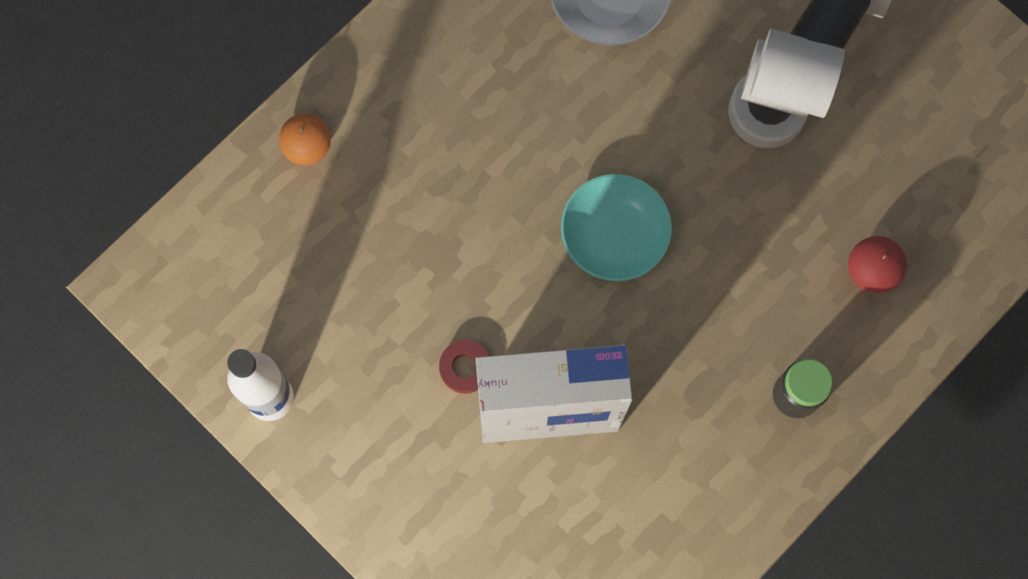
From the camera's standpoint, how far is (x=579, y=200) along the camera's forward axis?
2.091m

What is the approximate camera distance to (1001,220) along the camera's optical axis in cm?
210.8

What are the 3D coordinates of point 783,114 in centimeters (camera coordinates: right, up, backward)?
(33.9, 22.0, -206.6)

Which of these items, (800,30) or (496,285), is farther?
(496,285)

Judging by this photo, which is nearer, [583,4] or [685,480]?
[685,480]

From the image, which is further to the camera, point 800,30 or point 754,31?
point 754,31

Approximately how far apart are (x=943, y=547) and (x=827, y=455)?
744 mm

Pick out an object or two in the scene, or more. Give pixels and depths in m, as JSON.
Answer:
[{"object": "box", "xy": [553, 393], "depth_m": 1.807}, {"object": "bowl", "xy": [616, 227], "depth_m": 2.098}]

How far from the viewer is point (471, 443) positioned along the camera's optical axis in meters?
2.038

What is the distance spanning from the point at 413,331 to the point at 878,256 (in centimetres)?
58.4

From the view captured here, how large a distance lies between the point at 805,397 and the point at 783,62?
42.9 cm

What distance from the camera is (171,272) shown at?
208.6 centimetres

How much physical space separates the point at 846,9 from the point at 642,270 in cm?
43.5

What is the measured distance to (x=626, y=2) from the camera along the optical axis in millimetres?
2170

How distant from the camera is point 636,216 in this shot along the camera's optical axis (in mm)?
2102

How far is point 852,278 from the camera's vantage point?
2059mm

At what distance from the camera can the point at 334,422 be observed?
6.702 feet

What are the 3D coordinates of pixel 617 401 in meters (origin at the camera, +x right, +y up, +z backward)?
(0.115, -0.123, -1.813)
